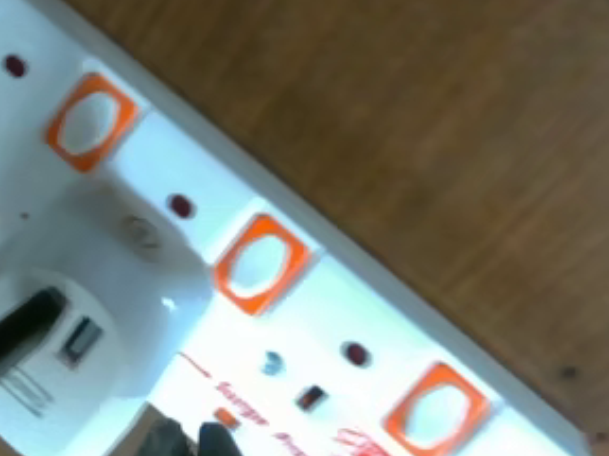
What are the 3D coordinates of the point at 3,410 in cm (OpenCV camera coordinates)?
(-7.0, 4.3, 15.3)

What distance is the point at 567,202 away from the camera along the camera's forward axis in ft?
0.569

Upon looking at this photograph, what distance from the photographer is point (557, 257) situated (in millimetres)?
178

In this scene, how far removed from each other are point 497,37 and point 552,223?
0.152 feet

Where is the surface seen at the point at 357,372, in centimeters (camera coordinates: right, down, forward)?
(1.2, 3.4, 16.9)

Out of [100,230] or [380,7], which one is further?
[380,7]

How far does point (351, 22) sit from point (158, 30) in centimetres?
5.1

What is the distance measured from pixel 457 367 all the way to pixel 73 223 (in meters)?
0.095

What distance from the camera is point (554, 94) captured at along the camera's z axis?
166 millimetres

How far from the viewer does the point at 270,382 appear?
174 millimetres

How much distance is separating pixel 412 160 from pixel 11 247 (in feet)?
0.323

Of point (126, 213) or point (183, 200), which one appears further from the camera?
point (183, 200)

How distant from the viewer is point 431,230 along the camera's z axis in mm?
181

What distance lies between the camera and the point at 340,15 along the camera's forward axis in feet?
0.555

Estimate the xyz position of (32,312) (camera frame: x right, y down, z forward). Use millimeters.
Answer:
(-55, 17, 133)

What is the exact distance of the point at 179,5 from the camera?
17.5 cm

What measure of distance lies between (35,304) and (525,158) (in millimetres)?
117

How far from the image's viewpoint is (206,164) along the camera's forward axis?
165 mm

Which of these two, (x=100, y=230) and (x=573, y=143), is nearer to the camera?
(x=100, y=230)

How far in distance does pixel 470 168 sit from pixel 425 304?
3.6 cm

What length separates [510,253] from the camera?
17.9 centimetres
